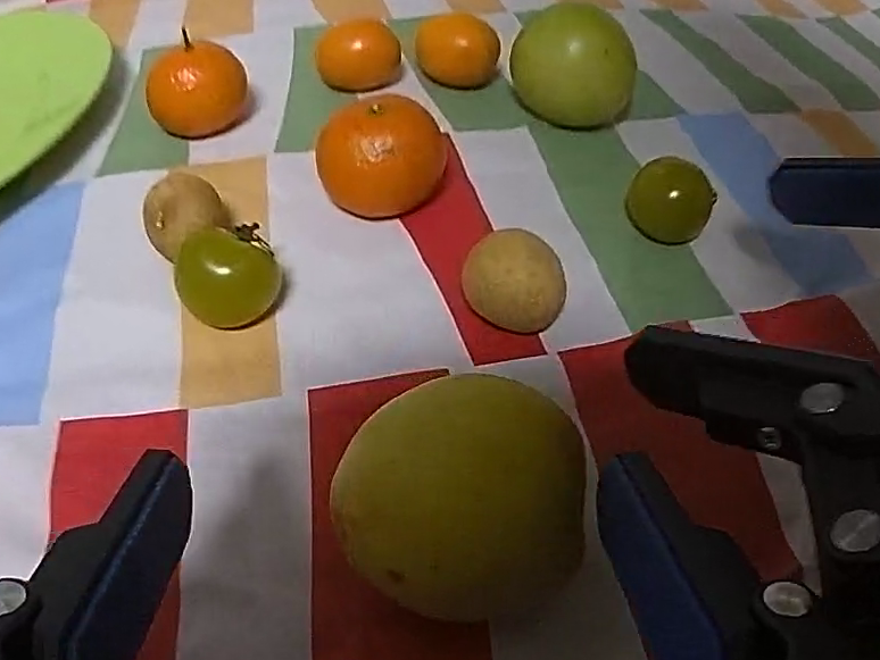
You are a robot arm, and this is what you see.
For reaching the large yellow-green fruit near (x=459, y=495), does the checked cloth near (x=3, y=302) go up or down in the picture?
down
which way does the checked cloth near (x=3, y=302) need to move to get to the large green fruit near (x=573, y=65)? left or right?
right
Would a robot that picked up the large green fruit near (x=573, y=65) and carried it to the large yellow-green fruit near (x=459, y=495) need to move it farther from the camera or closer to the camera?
closer
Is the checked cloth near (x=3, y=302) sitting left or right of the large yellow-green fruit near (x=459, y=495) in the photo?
left
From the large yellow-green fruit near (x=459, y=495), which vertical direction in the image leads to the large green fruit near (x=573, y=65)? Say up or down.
up
